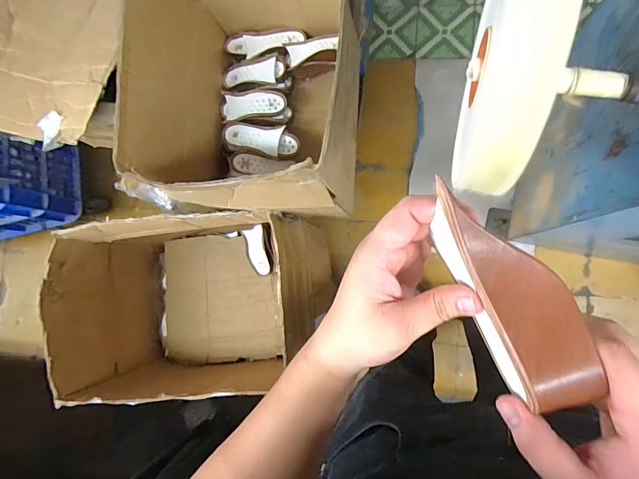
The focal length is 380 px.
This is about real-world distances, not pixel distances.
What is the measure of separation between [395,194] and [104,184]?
1057mm

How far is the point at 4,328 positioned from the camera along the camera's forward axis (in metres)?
1.608

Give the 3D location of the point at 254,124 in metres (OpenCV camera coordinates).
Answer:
(-0.168, -0.306, 1.021)

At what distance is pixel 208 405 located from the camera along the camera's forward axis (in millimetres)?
1379

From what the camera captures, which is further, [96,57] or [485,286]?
[96,57]

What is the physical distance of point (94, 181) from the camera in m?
1.413

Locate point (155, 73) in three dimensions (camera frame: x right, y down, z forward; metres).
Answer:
(-0.340, -0.348, 0.822)

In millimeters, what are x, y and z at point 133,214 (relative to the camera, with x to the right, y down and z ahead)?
(-718, -98, 1537)

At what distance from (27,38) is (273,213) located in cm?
74.5

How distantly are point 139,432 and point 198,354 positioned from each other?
0.412 metres

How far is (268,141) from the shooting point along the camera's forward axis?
1004 mm

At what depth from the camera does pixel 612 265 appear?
1.167 meters

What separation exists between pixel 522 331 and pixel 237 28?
108.2cm

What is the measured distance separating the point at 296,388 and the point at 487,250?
0.626 ft

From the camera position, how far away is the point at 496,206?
1239 millimetres

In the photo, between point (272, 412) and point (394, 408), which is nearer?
point (272, 412)

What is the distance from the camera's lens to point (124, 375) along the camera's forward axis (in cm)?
123.2

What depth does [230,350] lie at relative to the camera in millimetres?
1320

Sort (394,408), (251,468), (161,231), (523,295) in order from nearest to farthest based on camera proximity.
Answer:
(523,295)
(251,468)
(394,408)
(161,231)

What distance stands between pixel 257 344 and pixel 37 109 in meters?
0.881

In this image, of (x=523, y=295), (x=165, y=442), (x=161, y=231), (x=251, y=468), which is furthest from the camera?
(x=165, y=442)

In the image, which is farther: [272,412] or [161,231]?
[161,231]

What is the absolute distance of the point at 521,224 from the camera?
1101mm
